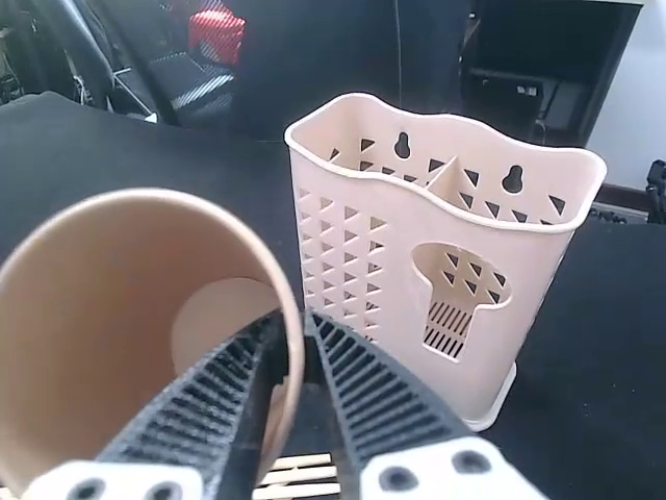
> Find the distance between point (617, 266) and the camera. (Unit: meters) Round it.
0.39m
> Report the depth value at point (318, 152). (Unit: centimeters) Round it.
27cm
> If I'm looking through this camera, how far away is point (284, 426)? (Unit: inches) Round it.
5in
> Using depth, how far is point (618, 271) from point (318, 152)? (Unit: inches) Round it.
11in
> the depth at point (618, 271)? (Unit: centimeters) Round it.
38cm
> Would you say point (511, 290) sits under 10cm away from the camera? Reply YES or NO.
NO
